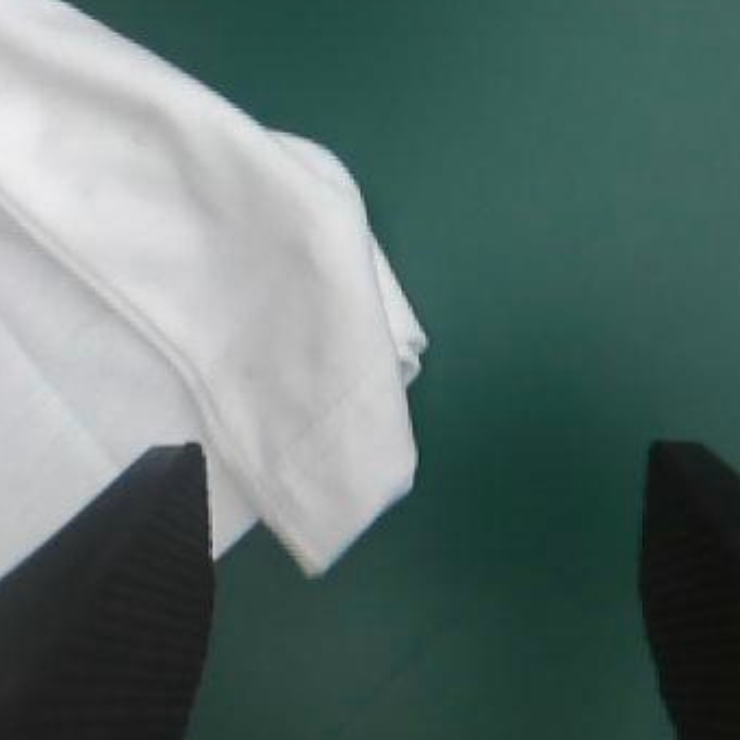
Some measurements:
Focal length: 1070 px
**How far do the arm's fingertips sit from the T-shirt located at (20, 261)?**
My estimate: 16.1 centimeters.

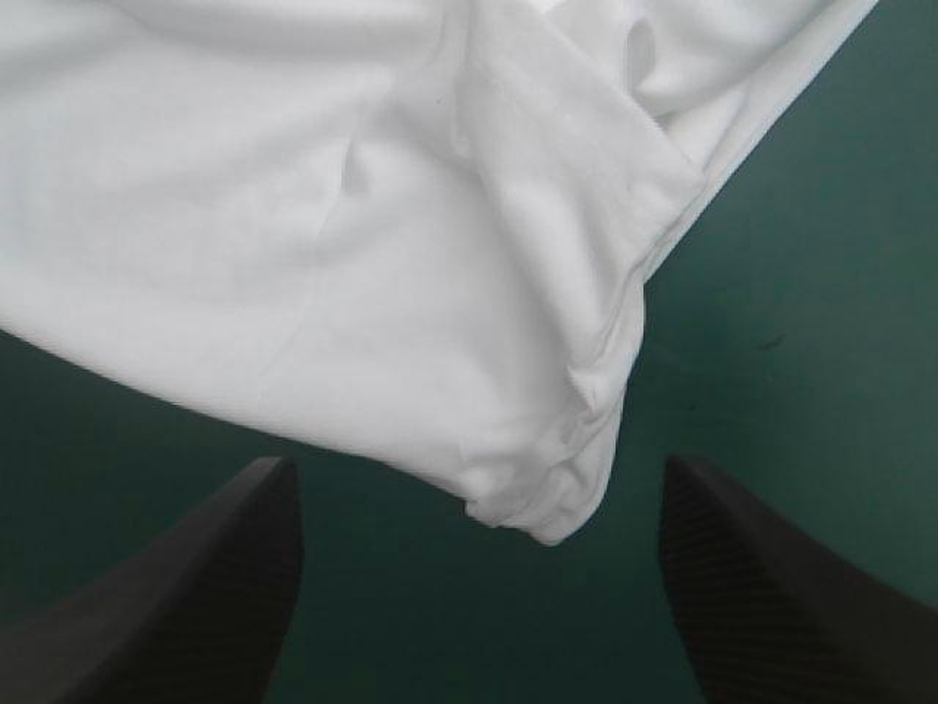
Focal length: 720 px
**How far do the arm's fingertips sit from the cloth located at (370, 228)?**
My estimate: 16.2 centimeters.

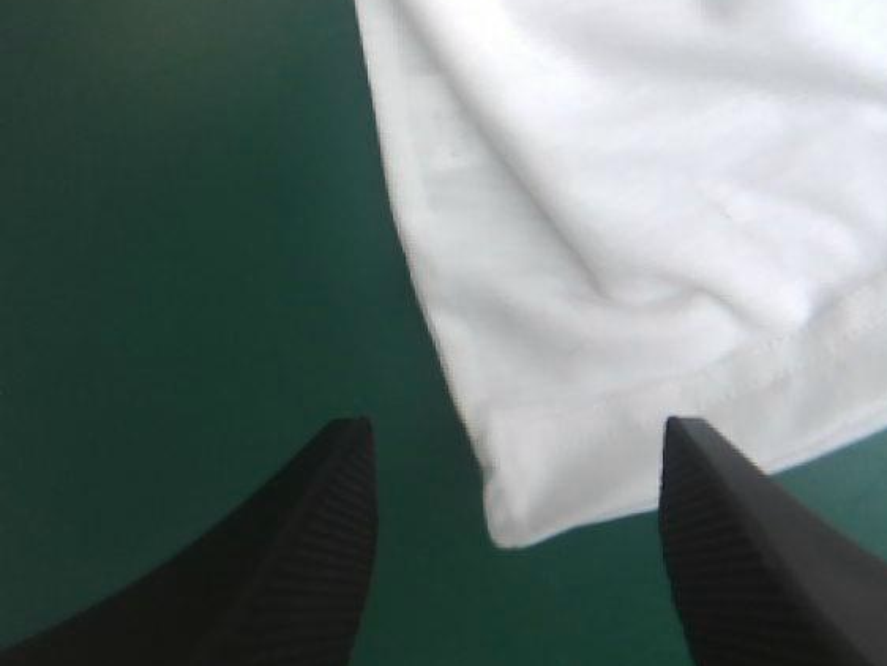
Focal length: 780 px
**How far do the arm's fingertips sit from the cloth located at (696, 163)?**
My estimate: 7.7 centimeters.

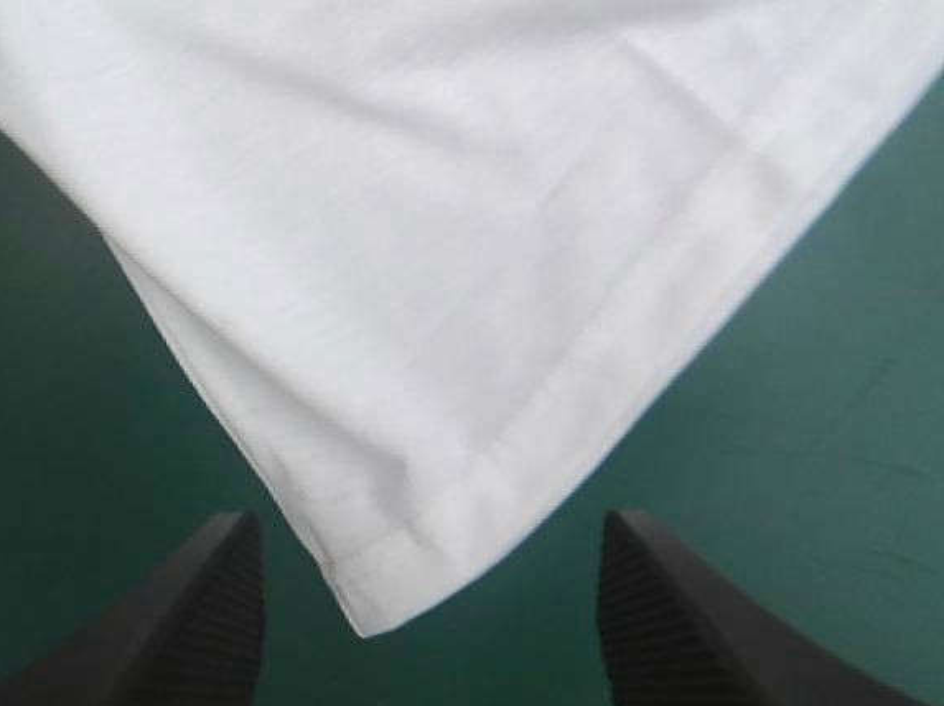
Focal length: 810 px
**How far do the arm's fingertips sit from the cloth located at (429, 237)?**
My estimate: 11.3 centimeters.

